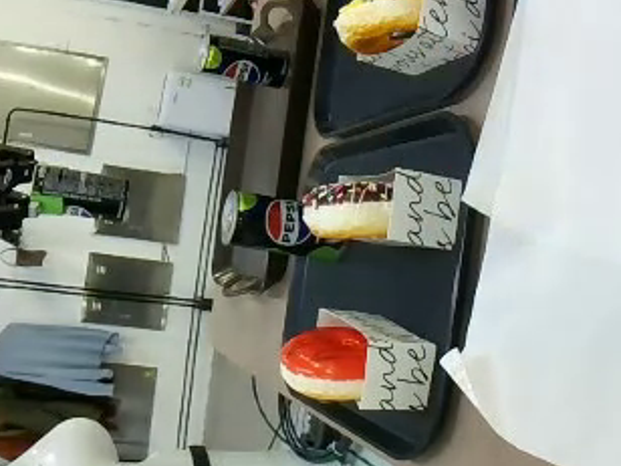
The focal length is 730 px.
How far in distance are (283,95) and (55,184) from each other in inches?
13.35

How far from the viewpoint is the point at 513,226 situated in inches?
16.69

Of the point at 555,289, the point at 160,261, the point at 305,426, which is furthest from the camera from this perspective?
the point at 160,261

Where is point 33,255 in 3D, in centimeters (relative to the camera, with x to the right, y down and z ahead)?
(-138.4, 9.4, 347.1)

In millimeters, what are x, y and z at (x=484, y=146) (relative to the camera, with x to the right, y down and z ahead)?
(112, -57, 459)

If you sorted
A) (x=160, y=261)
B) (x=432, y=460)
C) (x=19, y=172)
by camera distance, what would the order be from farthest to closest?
(x=160, y=261) → (x=19, y=172) → (x=432, y=460)

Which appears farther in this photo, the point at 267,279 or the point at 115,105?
the point at 115,105

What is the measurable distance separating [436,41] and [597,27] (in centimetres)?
16.0

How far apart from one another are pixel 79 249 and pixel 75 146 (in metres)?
0.537

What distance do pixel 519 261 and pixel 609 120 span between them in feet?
0.324

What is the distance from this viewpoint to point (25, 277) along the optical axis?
135.89 inches

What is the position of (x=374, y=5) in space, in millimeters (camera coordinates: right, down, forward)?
(48, -177, 545)

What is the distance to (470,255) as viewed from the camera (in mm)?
509

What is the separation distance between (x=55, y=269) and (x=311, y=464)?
2.789m

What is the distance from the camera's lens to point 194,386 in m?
3.765

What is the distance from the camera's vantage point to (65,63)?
3.628 meters

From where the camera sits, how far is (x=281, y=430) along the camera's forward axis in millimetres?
1103

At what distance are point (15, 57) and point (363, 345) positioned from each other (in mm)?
3535

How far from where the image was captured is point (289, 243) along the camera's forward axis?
676mm

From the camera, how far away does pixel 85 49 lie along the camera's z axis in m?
3.668

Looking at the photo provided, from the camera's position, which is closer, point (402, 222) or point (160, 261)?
point (402, 222)

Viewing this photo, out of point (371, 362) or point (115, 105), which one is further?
point (115, 105)

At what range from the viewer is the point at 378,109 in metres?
0.689
